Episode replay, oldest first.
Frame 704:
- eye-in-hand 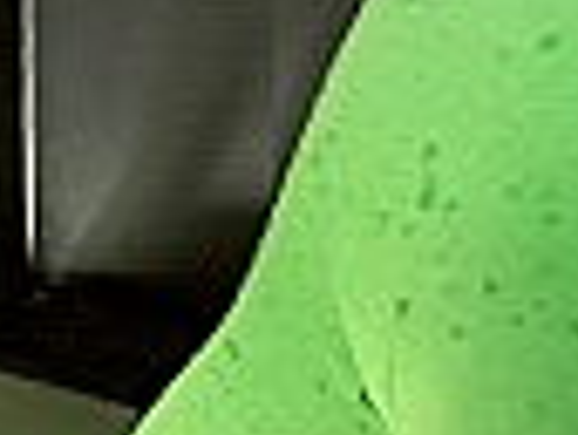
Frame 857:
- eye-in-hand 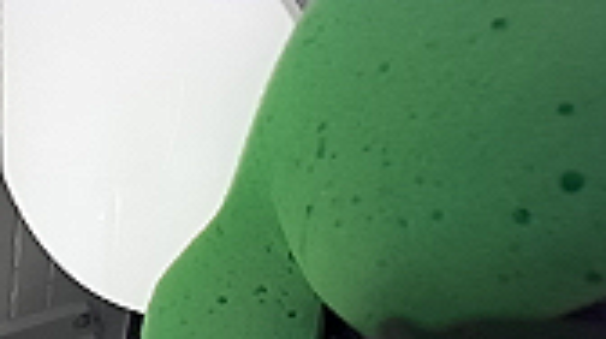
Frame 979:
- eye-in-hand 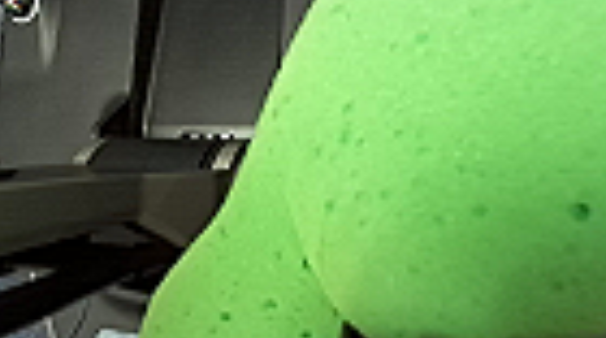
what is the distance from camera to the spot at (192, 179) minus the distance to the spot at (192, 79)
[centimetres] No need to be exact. -21 cm
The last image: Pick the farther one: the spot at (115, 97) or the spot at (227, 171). The spot at (115, 97)
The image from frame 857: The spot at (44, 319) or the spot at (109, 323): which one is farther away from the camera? The spot at (109, 323)
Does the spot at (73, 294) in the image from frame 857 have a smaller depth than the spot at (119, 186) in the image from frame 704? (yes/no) No
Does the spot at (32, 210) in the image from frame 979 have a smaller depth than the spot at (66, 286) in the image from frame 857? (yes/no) Yes
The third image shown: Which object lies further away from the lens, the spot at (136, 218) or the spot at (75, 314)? The spot at (75, 314)
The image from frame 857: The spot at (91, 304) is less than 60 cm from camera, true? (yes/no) No
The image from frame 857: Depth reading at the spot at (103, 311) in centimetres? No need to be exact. 102 cm
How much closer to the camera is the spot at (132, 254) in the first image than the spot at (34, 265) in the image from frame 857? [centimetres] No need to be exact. 44 cm
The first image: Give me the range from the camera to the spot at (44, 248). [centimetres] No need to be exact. 39 cm
